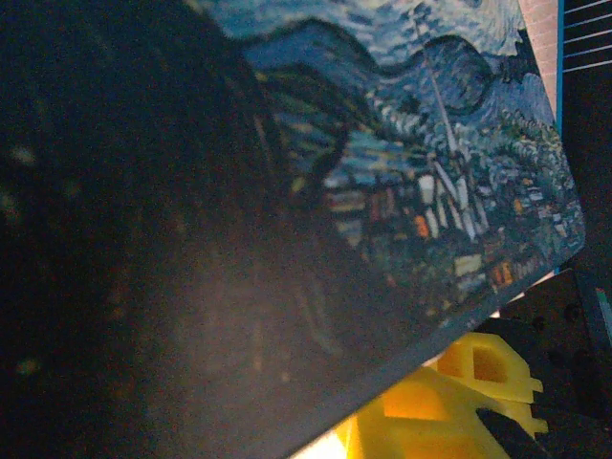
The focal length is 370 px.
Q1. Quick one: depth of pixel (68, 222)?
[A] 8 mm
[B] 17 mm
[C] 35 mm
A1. [C] 35 mm

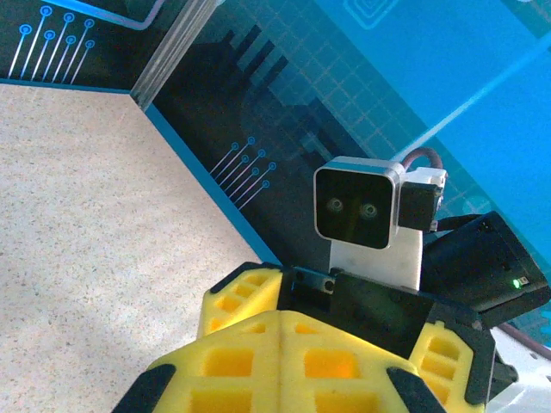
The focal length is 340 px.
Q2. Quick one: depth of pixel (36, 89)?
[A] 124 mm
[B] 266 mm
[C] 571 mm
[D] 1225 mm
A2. [C] 571 mm

